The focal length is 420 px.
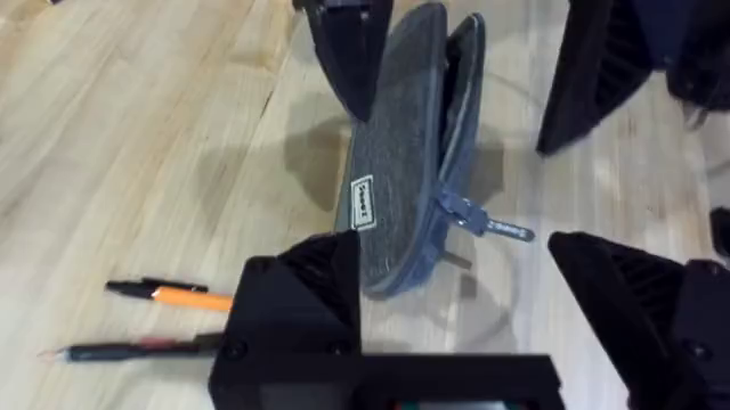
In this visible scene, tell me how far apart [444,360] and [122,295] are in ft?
0.845

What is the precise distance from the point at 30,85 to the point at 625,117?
0.526 m

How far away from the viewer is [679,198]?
376 mm

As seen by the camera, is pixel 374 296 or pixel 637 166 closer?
pixel 374 296

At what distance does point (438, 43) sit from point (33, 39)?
0.333 metres

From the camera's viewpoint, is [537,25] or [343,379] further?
[537,25]

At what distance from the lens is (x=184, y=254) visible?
297 mm

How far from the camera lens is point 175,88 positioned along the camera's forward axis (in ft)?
1.139

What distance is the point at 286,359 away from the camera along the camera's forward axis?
0.100m

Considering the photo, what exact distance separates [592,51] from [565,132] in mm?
38

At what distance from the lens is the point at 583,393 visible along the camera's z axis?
298 millimetres

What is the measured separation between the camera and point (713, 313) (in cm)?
11.4

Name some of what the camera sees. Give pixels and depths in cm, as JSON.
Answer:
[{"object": "white label", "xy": [364, 204], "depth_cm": 27.2}, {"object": "bag", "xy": [402, 171], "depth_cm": 24.7}, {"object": "black pen", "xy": [136, 350], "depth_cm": 26.5}, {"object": "orange pen", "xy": [187, 298], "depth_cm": 27.9}]

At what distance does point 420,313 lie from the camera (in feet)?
0.998

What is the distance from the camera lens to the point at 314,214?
322mm

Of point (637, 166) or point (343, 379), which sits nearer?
point (343, 379)

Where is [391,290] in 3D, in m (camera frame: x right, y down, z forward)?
(0.020, 0.054, 0.276)

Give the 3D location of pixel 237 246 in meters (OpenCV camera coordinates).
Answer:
(-0.091, 0.027, 0.304)
